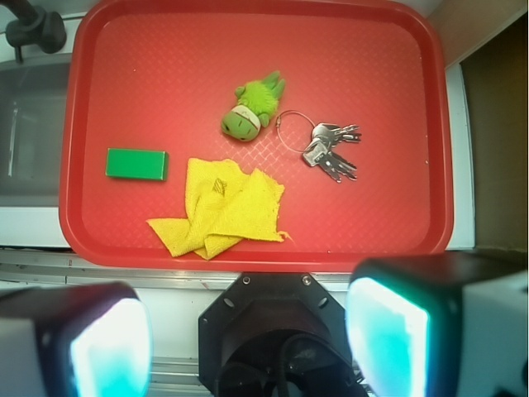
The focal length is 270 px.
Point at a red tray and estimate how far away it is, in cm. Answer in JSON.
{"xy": [397, 223], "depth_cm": 28.7}
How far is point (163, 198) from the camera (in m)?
0.284
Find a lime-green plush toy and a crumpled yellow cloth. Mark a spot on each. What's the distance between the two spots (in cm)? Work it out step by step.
Lime-green plush toy: pixel (252, 107), depth: about 25.6 cm
Crumpled yellow cloth: pixel (222, 207), depth: about 26.9 cm
Difference across the image: about 9.9 cm
Depth difference = 26.9 - 25.6 = 1.3 cm
Total distance = sqrt(difference across the image^2 + depth difference^2) = sqrt(9.9^2 + 1.3^2) = 10.0 cm
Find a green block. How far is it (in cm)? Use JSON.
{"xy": [136, 163], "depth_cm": 27.2}
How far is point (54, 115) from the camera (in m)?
0.291
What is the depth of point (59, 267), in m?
0.281
